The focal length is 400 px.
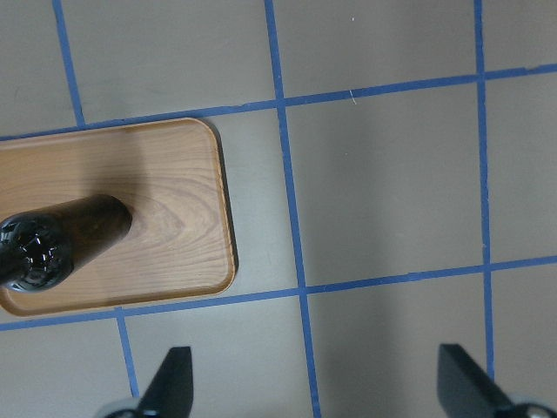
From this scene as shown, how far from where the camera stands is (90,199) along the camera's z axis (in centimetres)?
45.8

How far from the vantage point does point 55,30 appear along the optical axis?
46.7 cm

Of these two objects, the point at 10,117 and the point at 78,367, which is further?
the point at 78,367

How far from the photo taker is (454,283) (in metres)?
0.523

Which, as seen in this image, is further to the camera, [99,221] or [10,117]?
[10,117]

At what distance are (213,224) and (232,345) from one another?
0.166 meters

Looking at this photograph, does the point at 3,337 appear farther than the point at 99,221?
Yes

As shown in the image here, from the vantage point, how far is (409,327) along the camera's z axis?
0.533 metres

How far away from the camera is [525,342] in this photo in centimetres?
53.9

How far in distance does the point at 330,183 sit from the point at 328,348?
0.222 m

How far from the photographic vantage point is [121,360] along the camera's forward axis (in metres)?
0.537

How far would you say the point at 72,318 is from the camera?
52.6 centimetres

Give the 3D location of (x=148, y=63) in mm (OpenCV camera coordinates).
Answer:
(-158, -171, 474)

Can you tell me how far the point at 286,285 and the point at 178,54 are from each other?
12.28 inches

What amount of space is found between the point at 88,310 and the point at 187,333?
0.131 meters

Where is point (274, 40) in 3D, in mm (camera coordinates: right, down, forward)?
(-9, -196, 471)

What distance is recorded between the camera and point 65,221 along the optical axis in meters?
0.369
